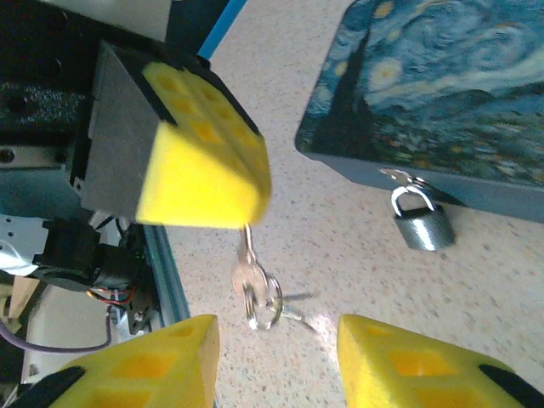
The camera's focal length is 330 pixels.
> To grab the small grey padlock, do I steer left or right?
right
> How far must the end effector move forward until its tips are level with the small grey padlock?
roughly 12.2 cm
